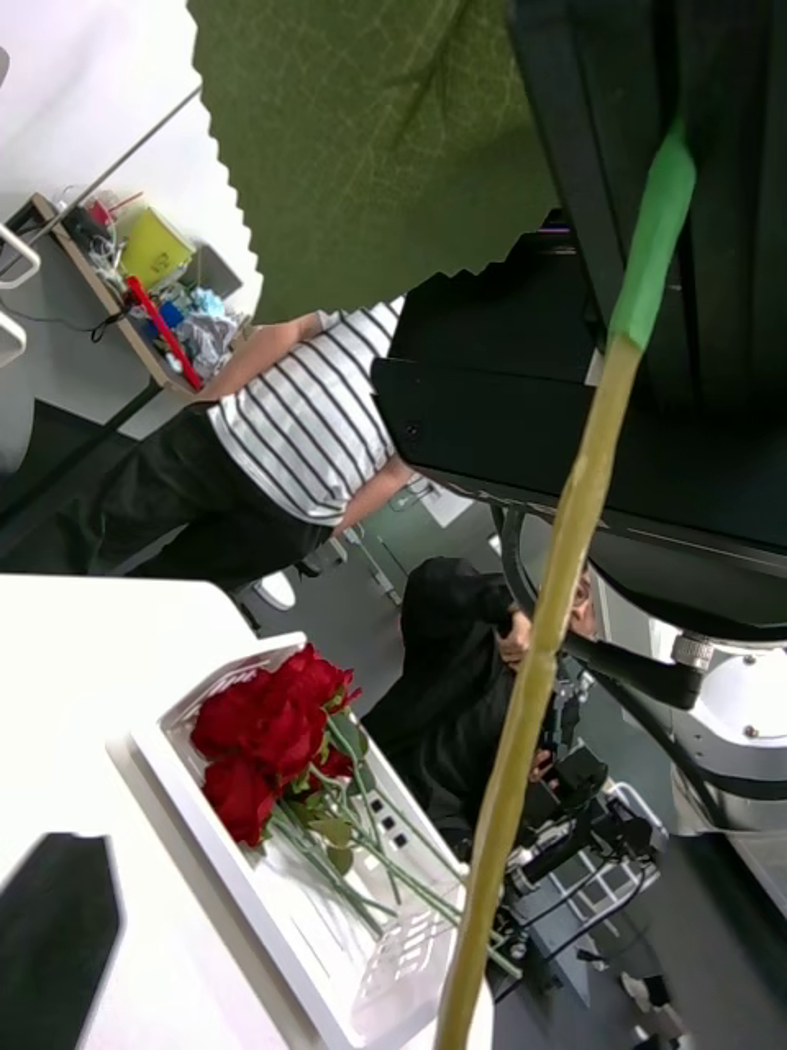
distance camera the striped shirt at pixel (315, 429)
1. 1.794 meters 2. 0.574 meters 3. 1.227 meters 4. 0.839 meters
3.
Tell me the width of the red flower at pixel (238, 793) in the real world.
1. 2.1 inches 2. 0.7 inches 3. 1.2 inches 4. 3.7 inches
1.
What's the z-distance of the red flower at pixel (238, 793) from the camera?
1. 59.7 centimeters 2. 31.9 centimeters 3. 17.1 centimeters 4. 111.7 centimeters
1.
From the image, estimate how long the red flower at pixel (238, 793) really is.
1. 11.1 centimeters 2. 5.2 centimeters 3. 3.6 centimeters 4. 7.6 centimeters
4.
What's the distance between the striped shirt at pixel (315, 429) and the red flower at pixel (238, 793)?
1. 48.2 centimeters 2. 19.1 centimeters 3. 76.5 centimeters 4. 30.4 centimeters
3.
